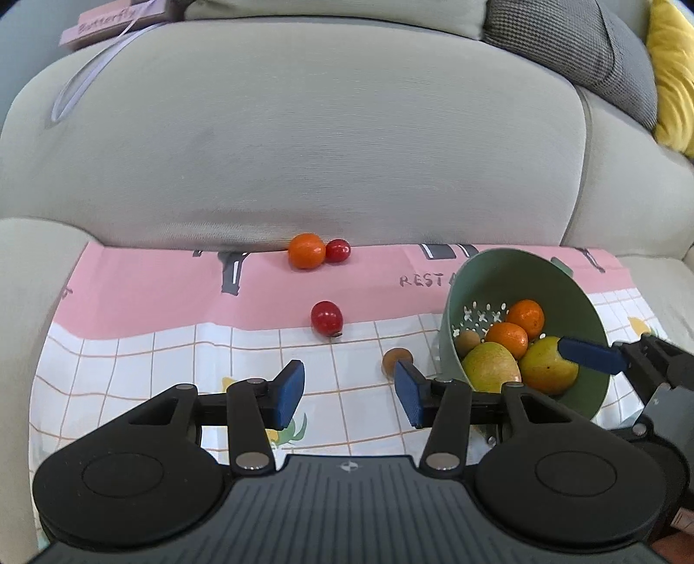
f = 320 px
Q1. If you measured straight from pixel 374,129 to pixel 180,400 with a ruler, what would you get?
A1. 0.350m

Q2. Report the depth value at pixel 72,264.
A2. 0.294m

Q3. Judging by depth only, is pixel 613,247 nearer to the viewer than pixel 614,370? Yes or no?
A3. no

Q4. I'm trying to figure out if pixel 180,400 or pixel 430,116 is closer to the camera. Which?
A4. pixel 180,400

